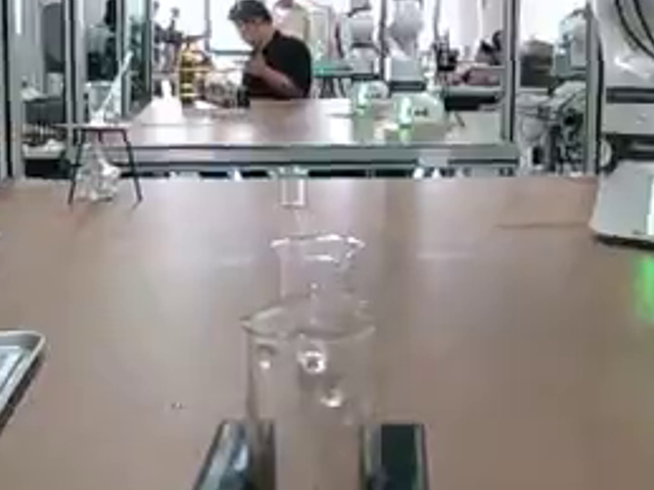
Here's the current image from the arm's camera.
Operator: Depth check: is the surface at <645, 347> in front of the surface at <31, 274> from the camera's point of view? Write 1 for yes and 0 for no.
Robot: 1
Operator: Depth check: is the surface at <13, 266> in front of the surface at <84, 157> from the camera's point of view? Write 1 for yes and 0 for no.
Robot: 1
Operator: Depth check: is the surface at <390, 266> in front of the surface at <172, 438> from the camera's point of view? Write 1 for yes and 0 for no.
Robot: 0
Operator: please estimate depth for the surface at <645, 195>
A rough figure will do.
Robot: 1274 millimeters.
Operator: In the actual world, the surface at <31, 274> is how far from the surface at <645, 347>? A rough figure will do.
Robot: 681 millimeters.
